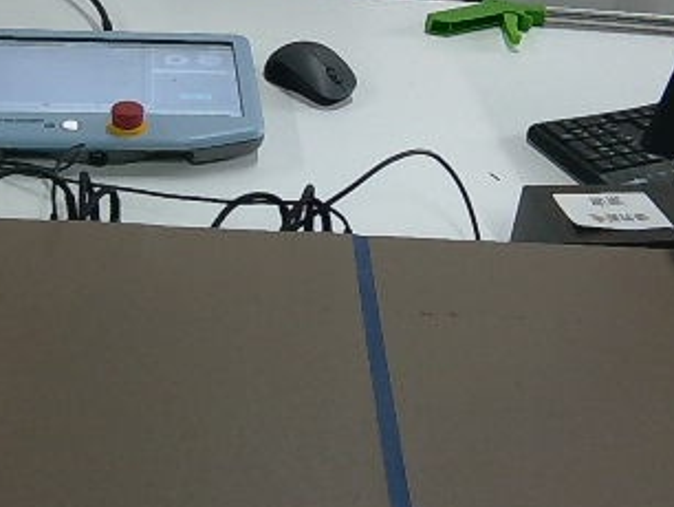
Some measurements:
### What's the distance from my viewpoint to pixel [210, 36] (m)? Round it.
1.06 meters

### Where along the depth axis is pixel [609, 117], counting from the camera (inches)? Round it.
41 inches

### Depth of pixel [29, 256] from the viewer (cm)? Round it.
61 centimeters

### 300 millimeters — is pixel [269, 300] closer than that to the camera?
No

